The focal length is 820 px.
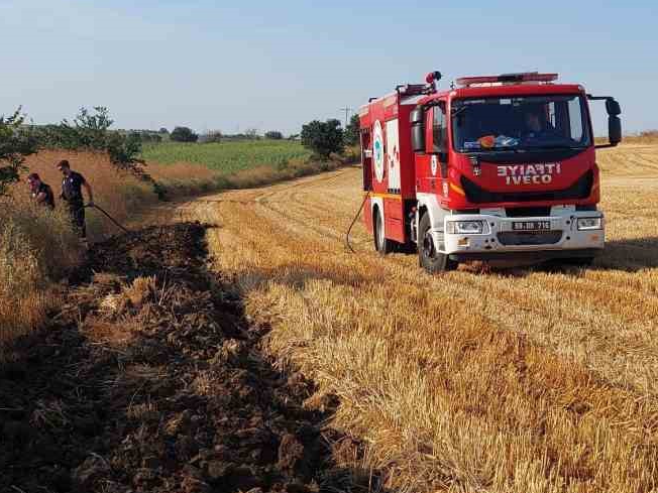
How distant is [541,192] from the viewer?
10.8 metres

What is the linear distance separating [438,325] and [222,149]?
6690 centimetres

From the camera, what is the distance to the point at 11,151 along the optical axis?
13681 millimetres

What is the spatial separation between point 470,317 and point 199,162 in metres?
41.1

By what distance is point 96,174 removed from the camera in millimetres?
25680

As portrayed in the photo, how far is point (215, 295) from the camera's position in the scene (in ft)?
34.4

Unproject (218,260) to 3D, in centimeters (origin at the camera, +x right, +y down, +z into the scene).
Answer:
(-193, 24, 1394)

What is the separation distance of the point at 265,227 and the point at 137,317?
408 inches

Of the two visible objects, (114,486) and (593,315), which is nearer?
(114,486)

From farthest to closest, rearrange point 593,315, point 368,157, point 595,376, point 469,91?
point 368,157 → point 469,91 → point 593,315 → point 595,376

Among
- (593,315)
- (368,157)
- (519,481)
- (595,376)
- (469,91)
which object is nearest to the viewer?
(519,481)

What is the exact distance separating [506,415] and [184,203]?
26.7 metres

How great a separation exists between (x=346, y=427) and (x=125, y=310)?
382cm

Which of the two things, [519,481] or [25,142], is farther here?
[25,142]

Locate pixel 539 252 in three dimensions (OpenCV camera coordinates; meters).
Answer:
(2.71, 0.07, 10.95)

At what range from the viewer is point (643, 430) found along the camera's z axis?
203 inches

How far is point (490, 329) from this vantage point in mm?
7761

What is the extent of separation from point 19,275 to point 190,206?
1909cm

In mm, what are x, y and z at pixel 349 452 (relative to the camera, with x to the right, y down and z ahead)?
(113, 1263, 5093)

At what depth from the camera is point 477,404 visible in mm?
5537

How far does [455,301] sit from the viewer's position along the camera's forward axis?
362 inches

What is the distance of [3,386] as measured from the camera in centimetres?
613

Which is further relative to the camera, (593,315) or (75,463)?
(593,315)
